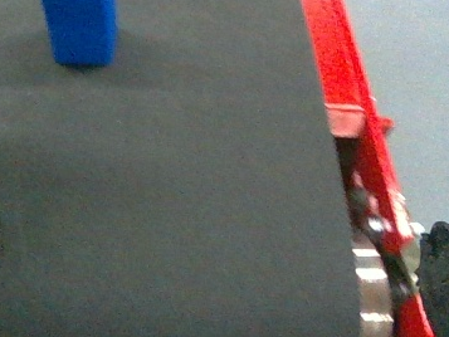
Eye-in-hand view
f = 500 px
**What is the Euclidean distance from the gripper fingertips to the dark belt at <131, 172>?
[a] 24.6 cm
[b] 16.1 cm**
a

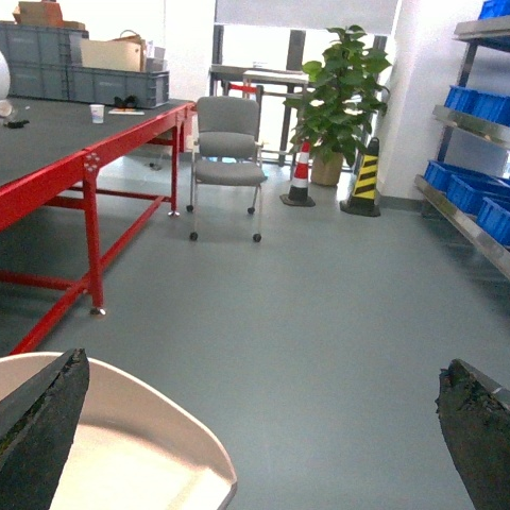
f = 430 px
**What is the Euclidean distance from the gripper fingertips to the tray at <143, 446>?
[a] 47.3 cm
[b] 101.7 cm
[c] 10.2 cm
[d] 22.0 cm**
d

